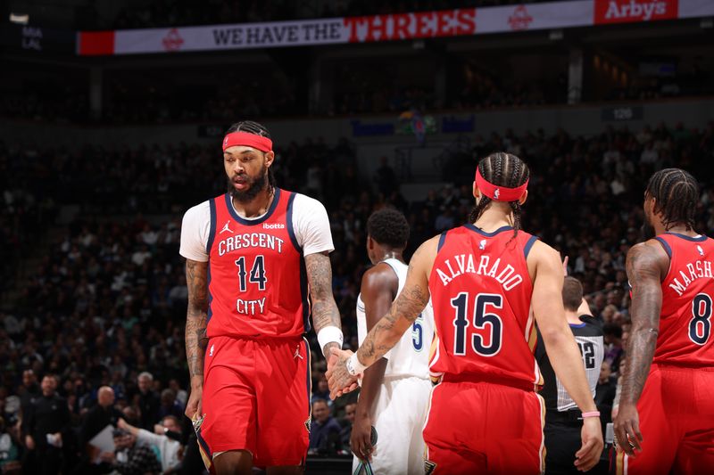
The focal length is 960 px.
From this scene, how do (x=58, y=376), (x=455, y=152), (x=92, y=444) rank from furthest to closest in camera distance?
(x=455, y=152) > (x=58, y=376) > (x=92, y=444)

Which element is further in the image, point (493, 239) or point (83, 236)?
point (83, 236)

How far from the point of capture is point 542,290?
13.0 feet

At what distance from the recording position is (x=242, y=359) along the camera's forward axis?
197 inches

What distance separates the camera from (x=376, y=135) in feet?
87.8

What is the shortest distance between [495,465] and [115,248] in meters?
19.8

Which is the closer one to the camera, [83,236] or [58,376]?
[58,376]

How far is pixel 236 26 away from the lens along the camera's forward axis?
2636 centimetres

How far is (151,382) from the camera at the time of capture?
14.2 metres

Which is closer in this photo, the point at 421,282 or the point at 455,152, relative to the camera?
the point at 421,282

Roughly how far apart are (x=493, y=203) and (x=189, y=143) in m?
25.1

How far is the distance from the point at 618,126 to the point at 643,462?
67.6 feet

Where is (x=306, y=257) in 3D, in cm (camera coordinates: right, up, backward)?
(-27, -11, -521)

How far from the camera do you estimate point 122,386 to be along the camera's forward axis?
51.6 feet

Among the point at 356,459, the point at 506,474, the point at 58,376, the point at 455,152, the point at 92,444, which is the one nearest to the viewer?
the point at 506,474

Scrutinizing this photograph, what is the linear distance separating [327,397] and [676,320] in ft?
26.8

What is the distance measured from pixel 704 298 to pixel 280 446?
227 centimetres

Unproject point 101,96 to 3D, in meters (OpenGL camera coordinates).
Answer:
(-8.16, 4.50, -30.58)

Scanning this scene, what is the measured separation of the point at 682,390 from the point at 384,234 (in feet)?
6.65

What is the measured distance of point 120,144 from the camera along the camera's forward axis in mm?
29234

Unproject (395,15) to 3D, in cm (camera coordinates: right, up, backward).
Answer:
(101, 576, -2484)

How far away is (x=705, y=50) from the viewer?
27453 mm

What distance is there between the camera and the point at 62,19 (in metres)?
30.0
